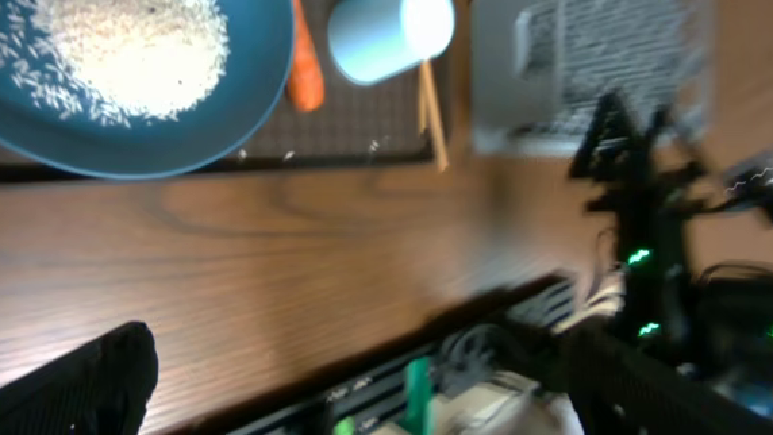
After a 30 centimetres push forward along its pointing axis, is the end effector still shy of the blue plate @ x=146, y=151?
no
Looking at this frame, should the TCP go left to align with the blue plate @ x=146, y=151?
yes
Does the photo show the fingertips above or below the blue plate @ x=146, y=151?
below
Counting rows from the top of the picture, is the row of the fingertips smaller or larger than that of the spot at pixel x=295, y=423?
smaller
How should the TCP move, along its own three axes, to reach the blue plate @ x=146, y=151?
13.0 centimetres to the left, 2.3 centimetres down and 18.0 centimetres forward
